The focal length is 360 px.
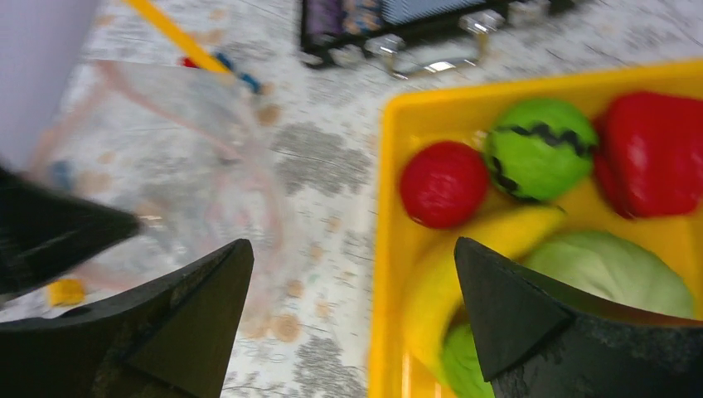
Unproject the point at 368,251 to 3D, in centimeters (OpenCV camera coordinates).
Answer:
(1.3, 4.8, 35.5)

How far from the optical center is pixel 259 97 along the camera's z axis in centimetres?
45.2

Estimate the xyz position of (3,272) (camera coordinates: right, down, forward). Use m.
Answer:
(-0.195, 0.038, 0.197)

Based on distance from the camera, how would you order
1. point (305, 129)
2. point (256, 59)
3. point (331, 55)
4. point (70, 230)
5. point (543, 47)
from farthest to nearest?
point (256, 59), point (305, 129), point (331, 55), point (543, 47), point (70, 230)

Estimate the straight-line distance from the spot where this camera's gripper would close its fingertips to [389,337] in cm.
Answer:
15.7

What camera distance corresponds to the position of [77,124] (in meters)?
0.566

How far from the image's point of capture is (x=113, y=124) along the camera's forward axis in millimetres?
535

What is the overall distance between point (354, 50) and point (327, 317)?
0.277 m

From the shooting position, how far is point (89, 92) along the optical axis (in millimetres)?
578

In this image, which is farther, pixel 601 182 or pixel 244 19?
pixel 244 19

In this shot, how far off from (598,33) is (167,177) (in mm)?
512

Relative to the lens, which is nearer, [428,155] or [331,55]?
[428,155]

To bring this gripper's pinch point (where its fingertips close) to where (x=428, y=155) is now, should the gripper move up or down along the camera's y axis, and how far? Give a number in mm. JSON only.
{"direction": "up", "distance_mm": 56}

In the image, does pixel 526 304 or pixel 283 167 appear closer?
pixel 526 304

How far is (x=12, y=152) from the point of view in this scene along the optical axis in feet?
2.013

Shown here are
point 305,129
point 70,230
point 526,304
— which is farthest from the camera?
point 305,129

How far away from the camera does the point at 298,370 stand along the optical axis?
0.349 meters

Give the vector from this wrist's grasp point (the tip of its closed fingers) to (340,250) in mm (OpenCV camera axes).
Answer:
(-14, 30, 216)

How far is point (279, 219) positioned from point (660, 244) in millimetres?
343

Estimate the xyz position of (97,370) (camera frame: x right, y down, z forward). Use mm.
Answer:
(-45, 29, 62)

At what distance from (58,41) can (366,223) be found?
0.704 m

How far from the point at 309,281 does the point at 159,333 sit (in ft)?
0.958

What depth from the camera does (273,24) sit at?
477mm

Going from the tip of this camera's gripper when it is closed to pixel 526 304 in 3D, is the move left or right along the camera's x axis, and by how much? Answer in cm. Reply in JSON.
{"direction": "right", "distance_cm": 4.3}

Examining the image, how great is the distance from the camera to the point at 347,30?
1.242 ft

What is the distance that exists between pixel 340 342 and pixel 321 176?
0.564 ft

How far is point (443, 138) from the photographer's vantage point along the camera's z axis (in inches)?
13.99
